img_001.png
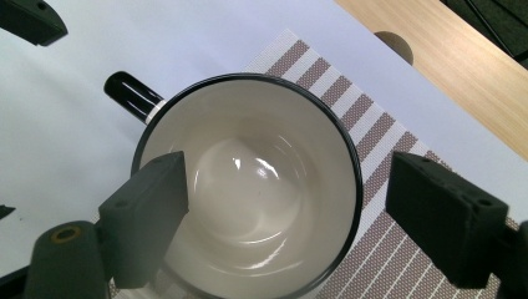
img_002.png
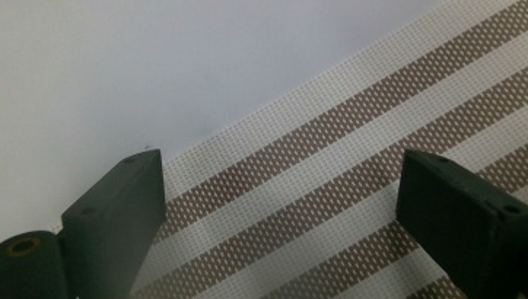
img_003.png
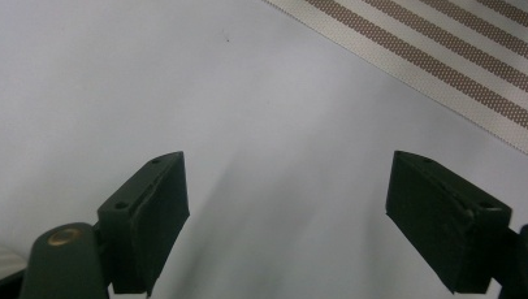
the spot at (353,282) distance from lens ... 5.0 inches
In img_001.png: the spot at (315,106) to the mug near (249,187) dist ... 3.7 inches
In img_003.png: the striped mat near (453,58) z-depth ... 6.6 inches
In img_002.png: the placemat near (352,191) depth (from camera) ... 4.5 inches
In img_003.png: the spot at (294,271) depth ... 5.0 inches
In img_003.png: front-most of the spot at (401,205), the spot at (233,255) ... The spot at (401,205)
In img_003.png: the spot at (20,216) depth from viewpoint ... 4.8 inches
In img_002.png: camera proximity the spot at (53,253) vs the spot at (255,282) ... The spot at (53,253)
